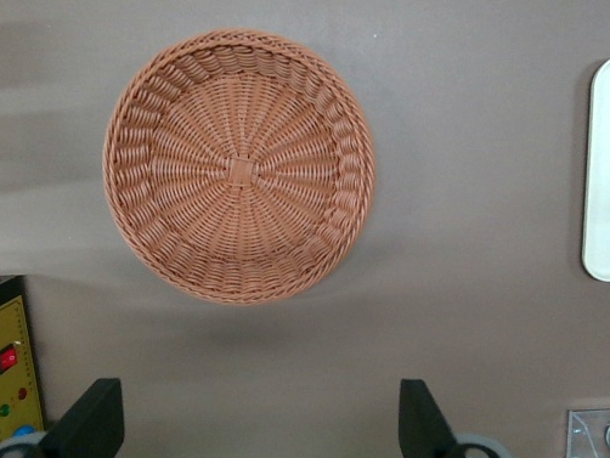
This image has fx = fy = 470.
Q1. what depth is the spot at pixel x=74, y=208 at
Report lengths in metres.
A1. Around 0.567 m.

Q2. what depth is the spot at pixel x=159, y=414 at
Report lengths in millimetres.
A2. Roughly 618 mm.

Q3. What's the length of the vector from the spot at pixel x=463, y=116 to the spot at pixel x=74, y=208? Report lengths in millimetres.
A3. roughly 475 mm

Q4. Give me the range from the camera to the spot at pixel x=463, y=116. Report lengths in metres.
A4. Looks like 0.549 m.

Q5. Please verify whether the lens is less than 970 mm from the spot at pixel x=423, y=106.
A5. yes

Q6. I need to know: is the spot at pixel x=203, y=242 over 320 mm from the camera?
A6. yes

